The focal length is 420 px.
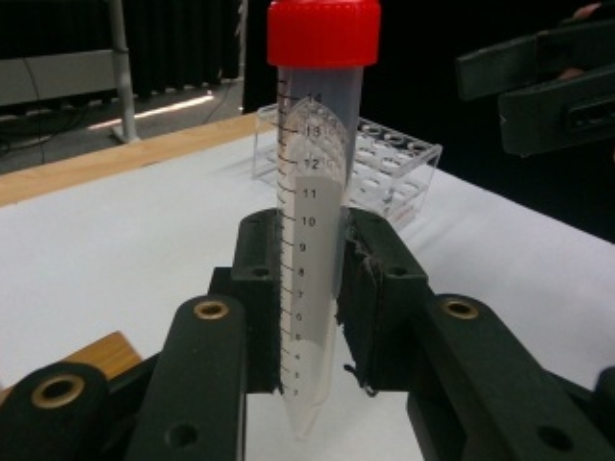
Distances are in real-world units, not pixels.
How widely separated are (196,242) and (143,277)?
0.056 meters

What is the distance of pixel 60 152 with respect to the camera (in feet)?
5.387

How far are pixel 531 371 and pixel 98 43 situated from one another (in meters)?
2.307

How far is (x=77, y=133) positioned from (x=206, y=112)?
0.668m

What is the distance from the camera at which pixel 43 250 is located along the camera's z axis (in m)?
0.302

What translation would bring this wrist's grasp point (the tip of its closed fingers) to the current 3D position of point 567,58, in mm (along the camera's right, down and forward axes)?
(131, -95, 108)

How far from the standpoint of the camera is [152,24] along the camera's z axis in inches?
80.51

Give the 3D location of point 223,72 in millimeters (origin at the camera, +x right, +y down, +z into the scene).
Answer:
(-512, -966, 2506)

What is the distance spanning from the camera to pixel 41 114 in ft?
6.219

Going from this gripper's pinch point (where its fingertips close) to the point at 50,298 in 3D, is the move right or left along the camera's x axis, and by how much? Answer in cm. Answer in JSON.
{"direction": "left", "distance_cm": 17.3}

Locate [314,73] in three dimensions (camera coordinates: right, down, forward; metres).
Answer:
(0.001, -0.027, 0.072)

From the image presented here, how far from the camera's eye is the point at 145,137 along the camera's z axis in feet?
6.136

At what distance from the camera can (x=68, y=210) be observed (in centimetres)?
34.7

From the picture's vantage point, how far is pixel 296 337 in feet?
0.310

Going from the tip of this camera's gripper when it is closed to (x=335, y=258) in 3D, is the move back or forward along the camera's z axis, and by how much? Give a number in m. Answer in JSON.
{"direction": "back", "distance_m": 0.025}

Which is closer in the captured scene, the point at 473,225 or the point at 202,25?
the point at 473,225

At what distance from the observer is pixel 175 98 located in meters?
2.291

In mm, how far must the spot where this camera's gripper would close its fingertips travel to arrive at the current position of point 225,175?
335

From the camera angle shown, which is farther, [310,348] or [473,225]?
[473,225]

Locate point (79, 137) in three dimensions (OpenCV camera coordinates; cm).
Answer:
(-101.1, -41.5, 176.7)

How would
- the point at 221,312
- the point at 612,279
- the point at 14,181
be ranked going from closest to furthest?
the point at 221,312
the point at 612,279
the point at 14,181

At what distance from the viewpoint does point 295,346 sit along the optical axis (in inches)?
3.75

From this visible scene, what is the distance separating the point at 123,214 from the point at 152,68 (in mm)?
2111

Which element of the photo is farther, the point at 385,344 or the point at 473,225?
the point at 473,225

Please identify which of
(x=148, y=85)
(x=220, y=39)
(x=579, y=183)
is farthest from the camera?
(x=220, y=39)

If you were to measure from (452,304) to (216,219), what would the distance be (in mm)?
312

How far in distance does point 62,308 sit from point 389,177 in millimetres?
258
